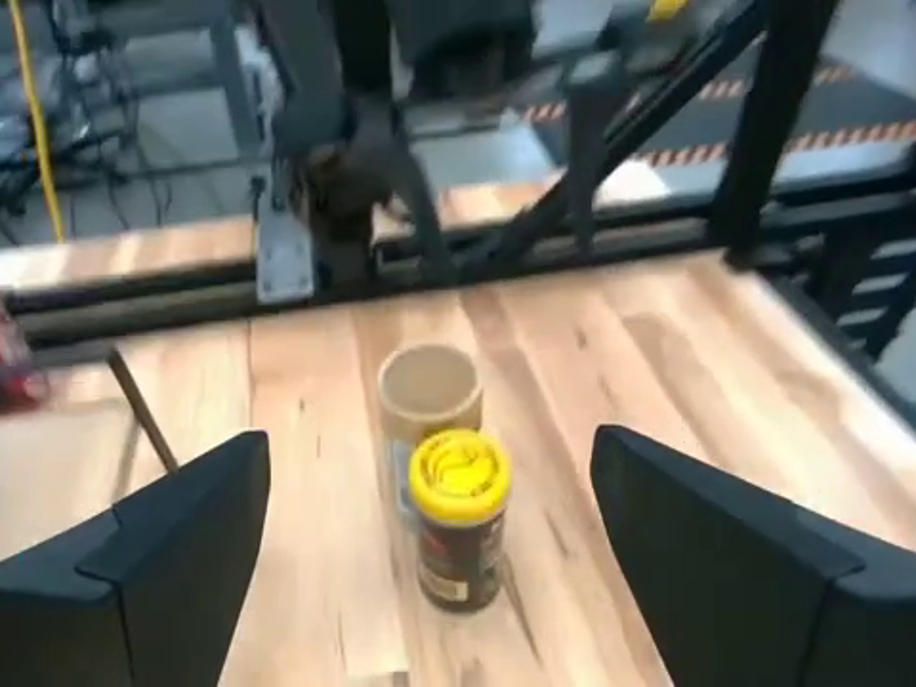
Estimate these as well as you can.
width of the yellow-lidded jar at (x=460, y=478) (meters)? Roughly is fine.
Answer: Around 0.04 metres.
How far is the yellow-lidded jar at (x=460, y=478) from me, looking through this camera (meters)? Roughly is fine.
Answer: Around 0.29 metres.
